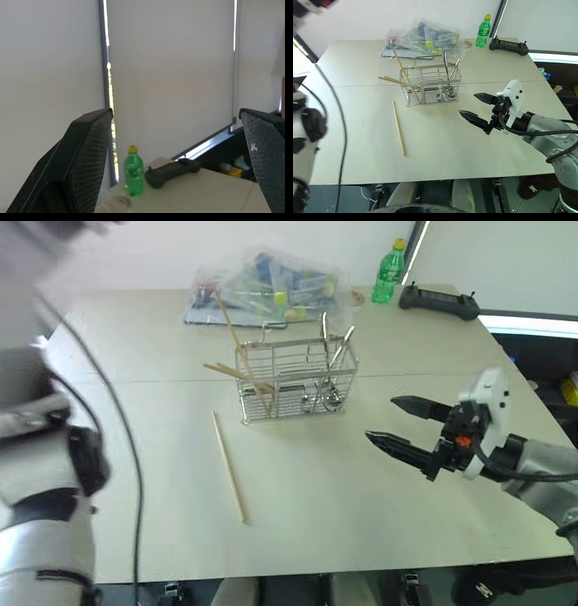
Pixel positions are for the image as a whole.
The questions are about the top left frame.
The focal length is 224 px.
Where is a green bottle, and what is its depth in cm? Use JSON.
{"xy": [134, 170], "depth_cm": 68.5}
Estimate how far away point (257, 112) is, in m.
0.093
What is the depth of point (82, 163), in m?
0.069
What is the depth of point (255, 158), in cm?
9.3
